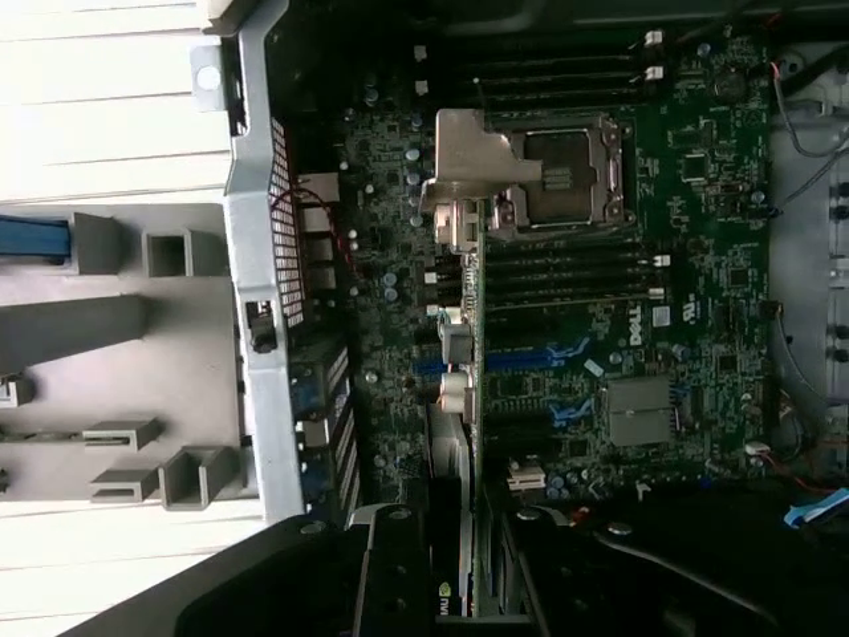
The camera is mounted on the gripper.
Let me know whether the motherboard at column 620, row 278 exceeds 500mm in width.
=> No.
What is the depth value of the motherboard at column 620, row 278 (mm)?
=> 343mm, roughly.
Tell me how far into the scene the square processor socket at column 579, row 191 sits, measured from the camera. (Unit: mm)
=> Roughly 336mm.
